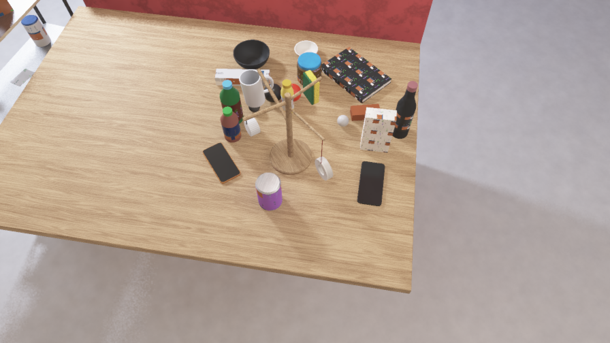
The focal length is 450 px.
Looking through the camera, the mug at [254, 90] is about 1.4 meters away.
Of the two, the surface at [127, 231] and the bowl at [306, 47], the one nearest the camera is the surface at [127, 231].
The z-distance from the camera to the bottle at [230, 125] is 1.4 meters.
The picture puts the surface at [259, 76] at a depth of 1.4 meters.
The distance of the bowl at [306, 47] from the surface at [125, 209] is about 0.9 meters.
